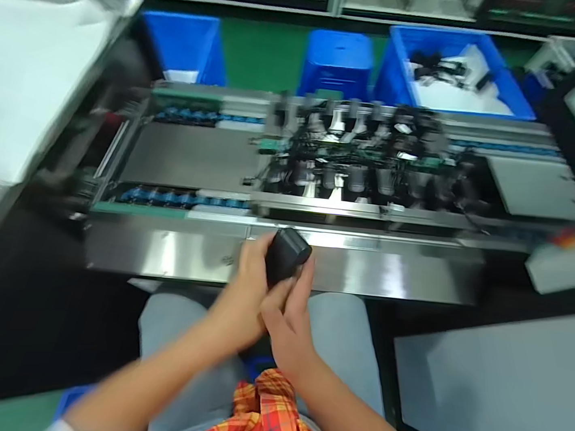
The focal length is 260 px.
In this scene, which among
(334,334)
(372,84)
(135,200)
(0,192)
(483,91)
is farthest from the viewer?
(372,84)

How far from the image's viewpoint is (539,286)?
48.3 centimetres

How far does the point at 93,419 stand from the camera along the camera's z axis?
28.3 cm

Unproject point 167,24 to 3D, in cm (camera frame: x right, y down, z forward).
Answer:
(-48.1, -76.7, 104.3)

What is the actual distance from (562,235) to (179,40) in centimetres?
136.6

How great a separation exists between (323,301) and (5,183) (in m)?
0.569

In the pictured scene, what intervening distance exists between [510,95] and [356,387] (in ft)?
3.804

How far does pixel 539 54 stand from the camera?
520 mm

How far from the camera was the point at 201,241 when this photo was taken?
0.555m

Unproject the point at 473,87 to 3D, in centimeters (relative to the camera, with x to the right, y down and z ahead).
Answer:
(78.0, -53.7, 109.1)

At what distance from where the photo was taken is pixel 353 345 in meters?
0.524

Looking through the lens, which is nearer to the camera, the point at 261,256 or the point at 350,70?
the point at 261,256

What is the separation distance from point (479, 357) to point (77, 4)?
1136 mm

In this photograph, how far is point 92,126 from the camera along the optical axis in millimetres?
636

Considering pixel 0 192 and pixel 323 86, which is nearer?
pixel 0 192

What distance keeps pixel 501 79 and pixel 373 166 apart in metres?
0.850

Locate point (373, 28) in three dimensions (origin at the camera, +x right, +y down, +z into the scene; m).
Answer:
(0.639, -1.385, 1.919)

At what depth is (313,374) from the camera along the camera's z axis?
30.4 cm

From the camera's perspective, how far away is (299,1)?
6.031 ft

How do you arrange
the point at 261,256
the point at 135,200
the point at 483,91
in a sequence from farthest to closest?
the point at 483,91
the point at 135,200
the point at 261,256

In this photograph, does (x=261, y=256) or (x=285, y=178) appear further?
(x=285, y=178)

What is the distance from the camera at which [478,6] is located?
184.7cm

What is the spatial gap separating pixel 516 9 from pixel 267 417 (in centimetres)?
278.9
